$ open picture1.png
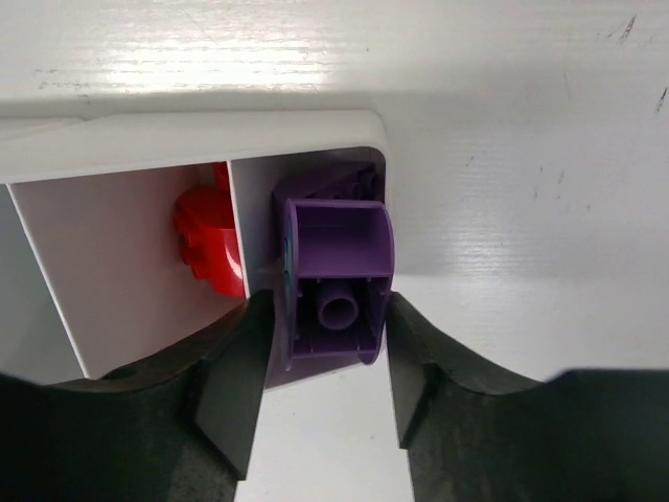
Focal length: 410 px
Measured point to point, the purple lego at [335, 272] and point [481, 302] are 14 cm apart.
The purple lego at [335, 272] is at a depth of 12 cm.
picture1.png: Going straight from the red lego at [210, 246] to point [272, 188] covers 4 cm.
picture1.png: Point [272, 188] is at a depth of 16 cm.
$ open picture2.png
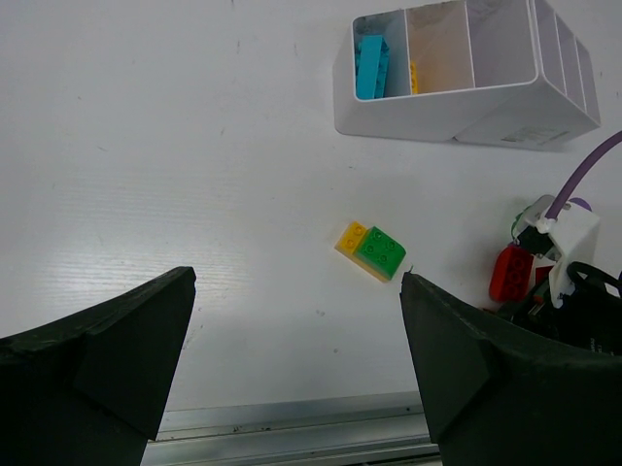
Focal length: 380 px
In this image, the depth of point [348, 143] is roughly 42 cm.
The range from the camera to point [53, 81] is 37 cm.
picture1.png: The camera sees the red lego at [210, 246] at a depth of 17 cm.
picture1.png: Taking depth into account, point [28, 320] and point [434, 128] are 19 cm apart.
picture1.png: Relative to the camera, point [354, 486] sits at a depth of 33 cm.
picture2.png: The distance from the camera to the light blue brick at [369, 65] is 36 cm.
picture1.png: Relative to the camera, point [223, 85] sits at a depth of 20 cm.
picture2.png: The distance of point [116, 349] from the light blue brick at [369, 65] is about 34 cm.
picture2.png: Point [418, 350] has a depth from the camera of 12 cm.
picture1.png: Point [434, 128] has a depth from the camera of 20 cm.
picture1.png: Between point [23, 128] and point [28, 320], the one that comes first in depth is point [28, 320].
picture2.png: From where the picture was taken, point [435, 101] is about 35 cm away.
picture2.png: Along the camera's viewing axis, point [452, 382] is 10 cm out.
